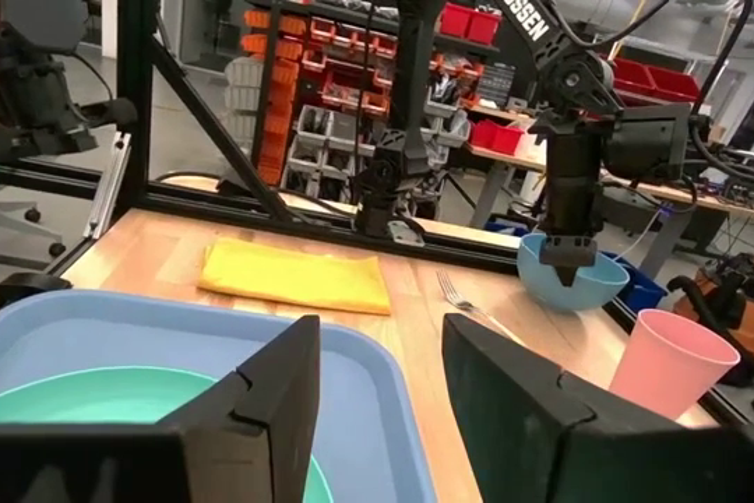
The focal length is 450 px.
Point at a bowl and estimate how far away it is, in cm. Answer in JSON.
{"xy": [564, 301], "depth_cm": 61.1}
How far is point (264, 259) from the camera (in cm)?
57.8
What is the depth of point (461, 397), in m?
0.092
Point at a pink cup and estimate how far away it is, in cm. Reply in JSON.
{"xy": [679, 356], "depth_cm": 39.3}
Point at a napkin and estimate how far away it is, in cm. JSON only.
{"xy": [252, 270], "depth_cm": 54.7}
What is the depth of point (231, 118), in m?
2.695
